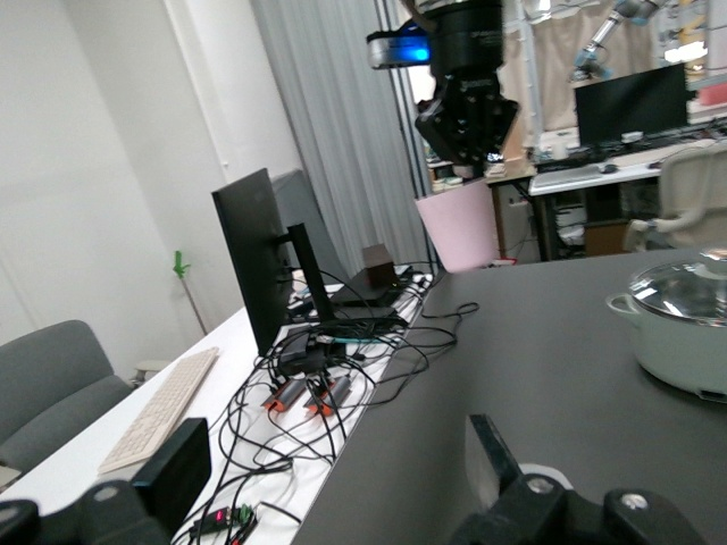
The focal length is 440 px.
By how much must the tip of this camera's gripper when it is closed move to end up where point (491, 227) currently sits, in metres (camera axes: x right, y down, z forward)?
(0.135, -0.112, 0.279)

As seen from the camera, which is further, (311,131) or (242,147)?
(311,131)

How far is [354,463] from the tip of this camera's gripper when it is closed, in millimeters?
603

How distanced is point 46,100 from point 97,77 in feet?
1.085

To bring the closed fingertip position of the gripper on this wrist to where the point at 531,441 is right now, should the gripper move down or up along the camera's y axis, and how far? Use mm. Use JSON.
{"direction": "down", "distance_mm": 186}

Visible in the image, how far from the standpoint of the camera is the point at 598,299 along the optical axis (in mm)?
1017

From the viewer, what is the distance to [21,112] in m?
2.004

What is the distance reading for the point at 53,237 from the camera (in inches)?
82.01

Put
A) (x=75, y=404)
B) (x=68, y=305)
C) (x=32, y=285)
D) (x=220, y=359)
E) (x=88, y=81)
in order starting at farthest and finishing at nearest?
(x=88, y=81) > (x=68, y=305) > (x=32, y=285) > (x=75, y=404) > (x=220, y=359)

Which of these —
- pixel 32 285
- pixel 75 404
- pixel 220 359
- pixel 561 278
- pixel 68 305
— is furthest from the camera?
pixel 68 305

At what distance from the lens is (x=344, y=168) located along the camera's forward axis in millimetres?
2646

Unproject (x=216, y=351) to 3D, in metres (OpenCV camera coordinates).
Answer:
(-0.428, 0.210, 1.244)

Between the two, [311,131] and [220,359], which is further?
[311,131]

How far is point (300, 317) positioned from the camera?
134.5 centimetres

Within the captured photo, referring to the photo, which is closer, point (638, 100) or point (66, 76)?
point (66, 76)

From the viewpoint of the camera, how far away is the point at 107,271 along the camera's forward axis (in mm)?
2299

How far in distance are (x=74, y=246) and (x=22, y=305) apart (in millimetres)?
366

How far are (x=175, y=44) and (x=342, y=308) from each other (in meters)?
1.709

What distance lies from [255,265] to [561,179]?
77.12 inches

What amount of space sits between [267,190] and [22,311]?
1.574m

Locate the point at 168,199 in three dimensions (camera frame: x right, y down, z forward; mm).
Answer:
(-1124, -441, 2480)

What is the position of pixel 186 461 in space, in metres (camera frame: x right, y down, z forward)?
(-0.055, 0.056, 0.132)

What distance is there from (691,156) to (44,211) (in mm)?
2788

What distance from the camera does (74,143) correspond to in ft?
7.214

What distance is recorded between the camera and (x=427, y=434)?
2.414 feet

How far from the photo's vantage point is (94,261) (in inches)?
88.30

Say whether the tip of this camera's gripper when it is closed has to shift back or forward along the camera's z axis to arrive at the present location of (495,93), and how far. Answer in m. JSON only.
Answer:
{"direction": "forward", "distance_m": 0.234}
